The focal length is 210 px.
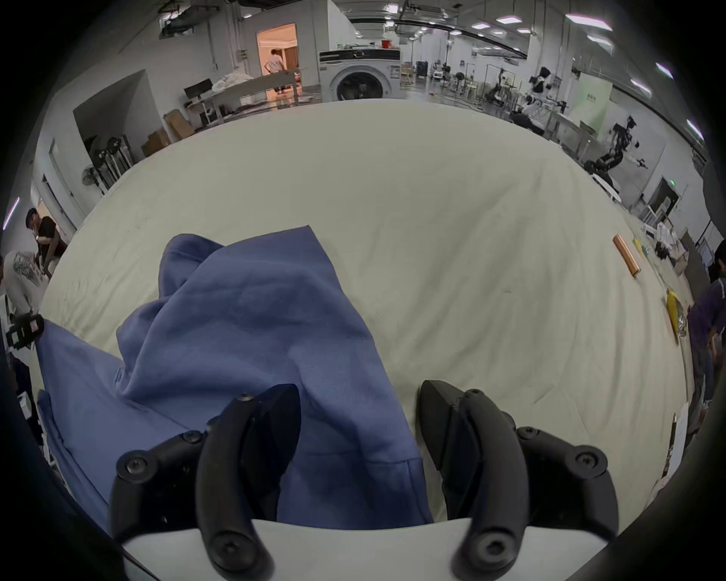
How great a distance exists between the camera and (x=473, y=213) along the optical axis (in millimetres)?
171

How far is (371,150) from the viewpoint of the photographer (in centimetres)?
23.8

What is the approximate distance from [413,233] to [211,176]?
305mm

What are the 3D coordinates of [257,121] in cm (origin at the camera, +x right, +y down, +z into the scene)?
(-28.0, -44.6, 40.4)

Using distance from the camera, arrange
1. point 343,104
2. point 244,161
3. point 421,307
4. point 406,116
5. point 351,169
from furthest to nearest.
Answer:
1. point 343,104
2. point 406,116
3. point 244,161
4. point 351,169
5. point 421,307

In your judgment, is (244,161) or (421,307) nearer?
(421,307)

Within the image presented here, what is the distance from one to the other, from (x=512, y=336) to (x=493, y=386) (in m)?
0.036

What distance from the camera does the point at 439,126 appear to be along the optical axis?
0.317 m

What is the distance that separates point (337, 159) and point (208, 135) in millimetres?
575

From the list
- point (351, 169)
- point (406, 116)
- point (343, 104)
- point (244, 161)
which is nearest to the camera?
point (351, 169)

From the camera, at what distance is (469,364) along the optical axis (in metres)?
0.107

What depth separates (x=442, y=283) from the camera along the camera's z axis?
0.437ft

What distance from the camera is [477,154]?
0.249 metres

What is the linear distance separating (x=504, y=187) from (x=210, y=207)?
342 mm

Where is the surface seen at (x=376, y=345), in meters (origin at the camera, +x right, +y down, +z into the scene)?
(0.007, 0.031, 0.119)

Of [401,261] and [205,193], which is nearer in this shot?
[401,261]

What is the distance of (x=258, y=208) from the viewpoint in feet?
0.594

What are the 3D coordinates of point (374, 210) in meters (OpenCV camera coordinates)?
(0.009, -0.067, 0.172)

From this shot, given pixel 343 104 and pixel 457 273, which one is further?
pixel 343 104

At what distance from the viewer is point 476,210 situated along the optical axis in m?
0.173

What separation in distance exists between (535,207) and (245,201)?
1.056 ft

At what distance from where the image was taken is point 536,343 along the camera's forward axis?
108 millimetres

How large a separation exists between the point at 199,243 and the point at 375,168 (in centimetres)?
19.4
